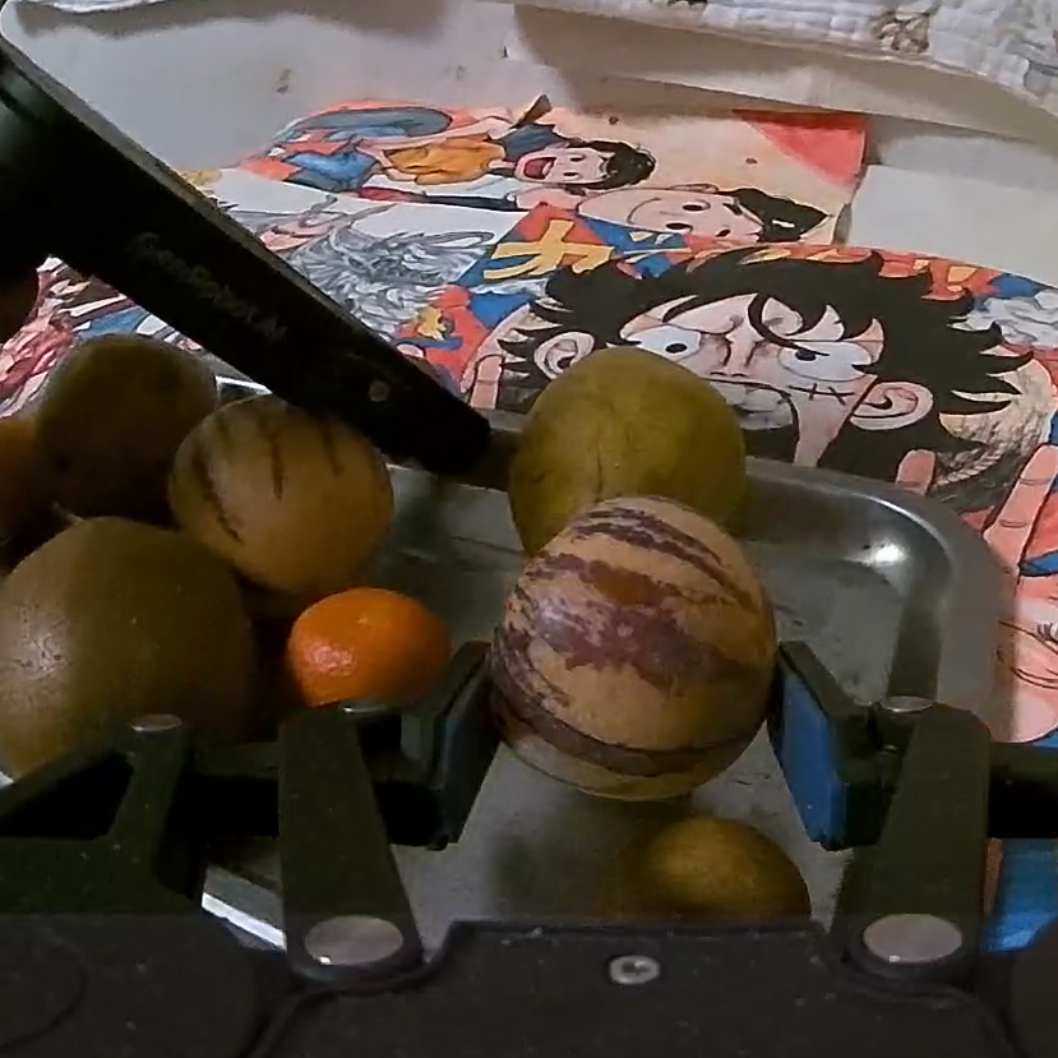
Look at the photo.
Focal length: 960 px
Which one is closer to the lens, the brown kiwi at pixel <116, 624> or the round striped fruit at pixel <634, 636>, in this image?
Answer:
round striped fruit
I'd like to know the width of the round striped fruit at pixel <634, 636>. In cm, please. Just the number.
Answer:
3.8
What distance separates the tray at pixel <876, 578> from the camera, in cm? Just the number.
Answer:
22.7
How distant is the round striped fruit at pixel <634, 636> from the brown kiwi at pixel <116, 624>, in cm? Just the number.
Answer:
9.7
